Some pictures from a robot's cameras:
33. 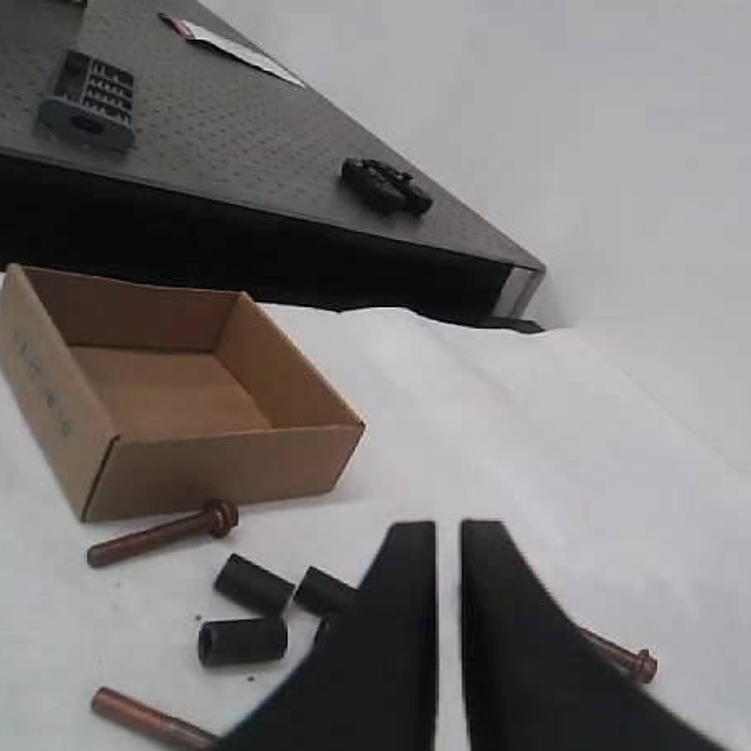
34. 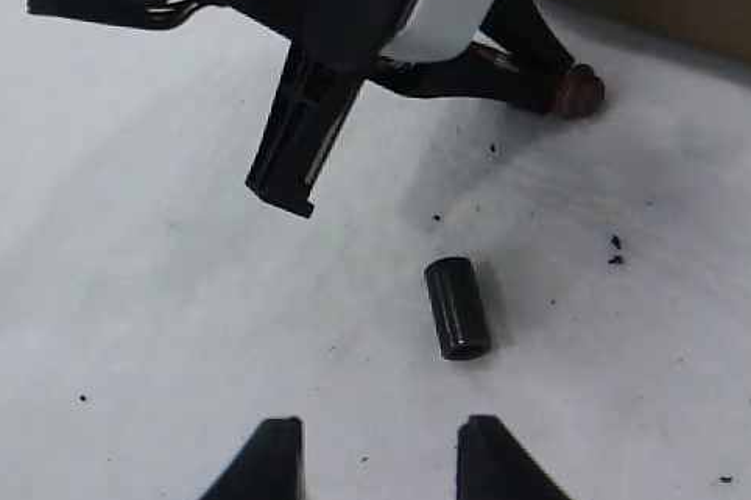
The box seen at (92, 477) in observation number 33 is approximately 18 cm in width.
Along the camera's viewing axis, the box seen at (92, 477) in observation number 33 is 36 cm out.
